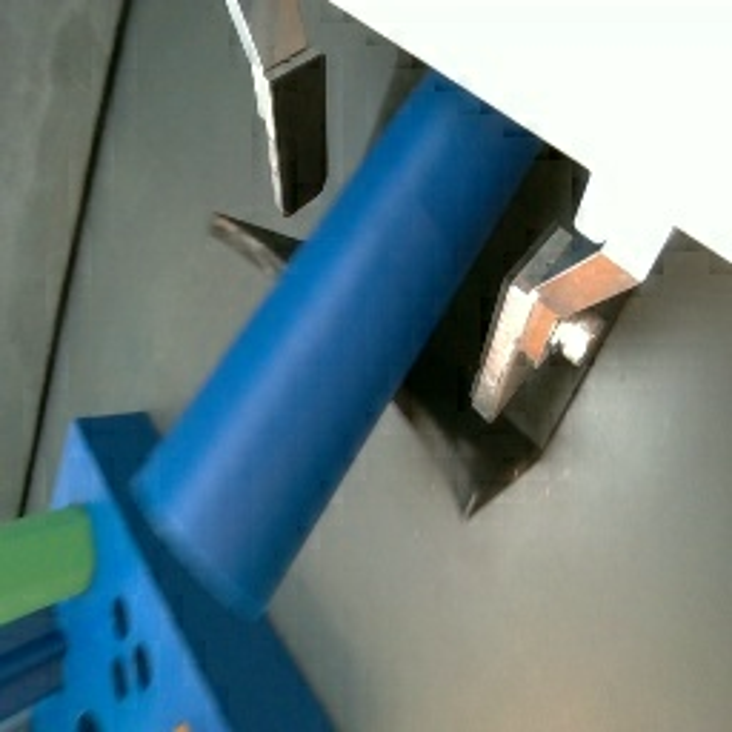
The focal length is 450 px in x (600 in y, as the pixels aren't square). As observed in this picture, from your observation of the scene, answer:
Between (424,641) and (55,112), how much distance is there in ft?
1.262

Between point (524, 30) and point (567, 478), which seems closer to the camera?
point (524, 30)

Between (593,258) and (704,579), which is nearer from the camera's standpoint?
(593,258)

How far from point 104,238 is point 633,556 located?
38.4 cm

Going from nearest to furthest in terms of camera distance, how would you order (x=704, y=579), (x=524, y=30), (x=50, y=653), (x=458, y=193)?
(x=524, y=30)
(x=458, y=193)
(x=704, y=579)
(x=50, y=653)

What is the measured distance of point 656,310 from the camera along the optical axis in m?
0.150

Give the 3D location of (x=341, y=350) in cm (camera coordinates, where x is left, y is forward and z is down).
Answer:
(0.4, 10.7, -0.3)

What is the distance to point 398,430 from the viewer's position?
8.14 inches

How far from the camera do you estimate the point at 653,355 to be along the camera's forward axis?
15.1 centimetres

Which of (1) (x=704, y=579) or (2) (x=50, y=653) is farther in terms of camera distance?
(2) (x=50, y=653)

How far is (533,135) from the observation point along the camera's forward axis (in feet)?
0.440

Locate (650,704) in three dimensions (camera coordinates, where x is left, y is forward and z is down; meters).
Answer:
(-0.100, 0.152, 0.086)

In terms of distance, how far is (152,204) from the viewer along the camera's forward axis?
1.044ft

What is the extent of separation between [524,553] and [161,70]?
1.064 feet

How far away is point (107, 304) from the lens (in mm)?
356

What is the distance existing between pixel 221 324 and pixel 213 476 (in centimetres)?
19.0

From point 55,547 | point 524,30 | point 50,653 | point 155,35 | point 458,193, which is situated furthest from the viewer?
point 155,35

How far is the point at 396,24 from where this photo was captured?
8.0cm

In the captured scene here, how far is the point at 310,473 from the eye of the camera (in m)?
0.104

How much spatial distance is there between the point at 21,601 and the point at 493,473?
261 mm

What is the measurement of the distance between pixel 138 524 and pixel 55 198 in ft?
0.776

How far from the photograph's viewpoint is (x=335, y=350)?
4.19 inches

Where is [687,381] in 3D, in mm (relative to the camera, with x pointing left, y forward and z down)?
(-108, 145, 3)
